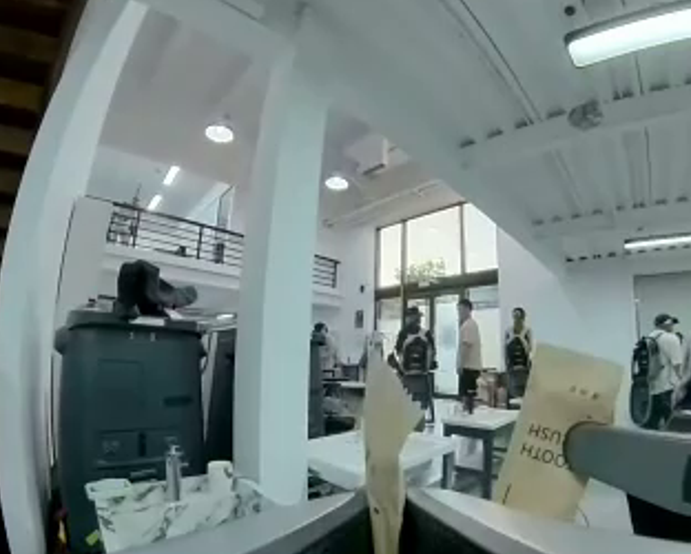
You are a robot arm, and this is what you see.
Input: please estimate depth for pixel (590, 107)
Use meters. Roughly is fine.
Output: 1.5 m
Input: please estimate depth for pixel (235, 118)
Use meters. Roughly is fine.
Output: 6.0 m
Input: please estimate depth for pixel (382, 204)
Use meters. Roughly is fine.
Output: 7.5 m
